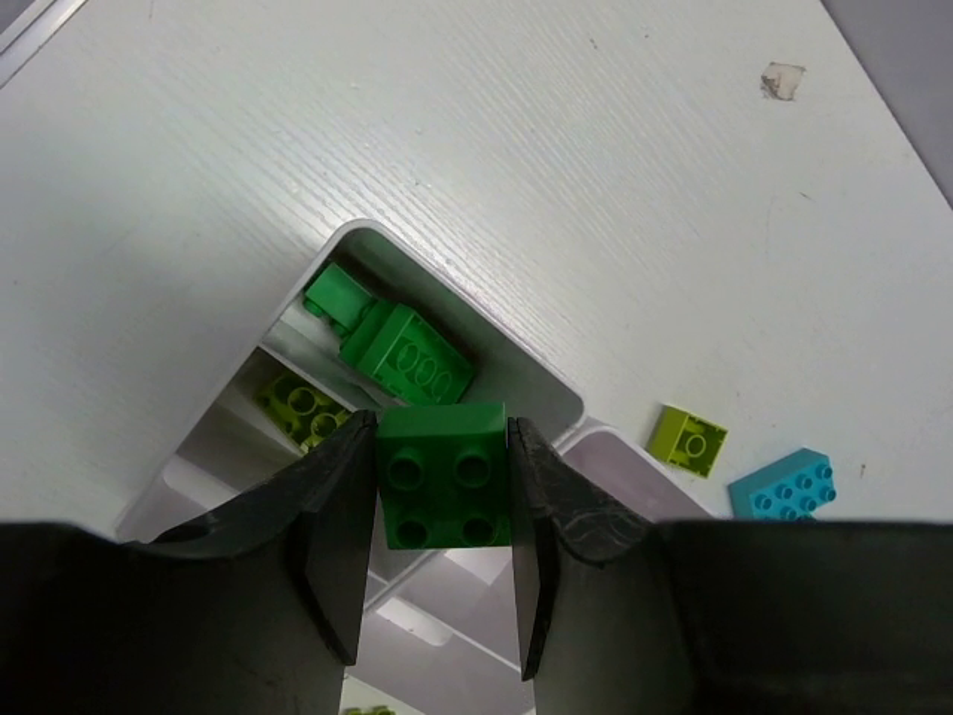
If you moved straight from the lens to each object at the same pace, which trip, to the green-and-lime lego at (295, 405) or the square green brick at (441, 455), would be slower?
The green-and-lime lego

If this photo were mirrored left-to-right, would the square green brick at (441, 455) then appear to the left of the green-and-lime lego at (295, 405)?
Yes

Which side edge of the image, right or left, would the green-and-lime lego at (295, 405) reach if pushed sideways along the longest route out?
Right

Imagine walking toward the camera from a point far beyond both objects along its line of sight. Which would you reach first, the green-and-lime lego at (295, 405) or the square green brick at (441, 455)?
The green-and-lime lego

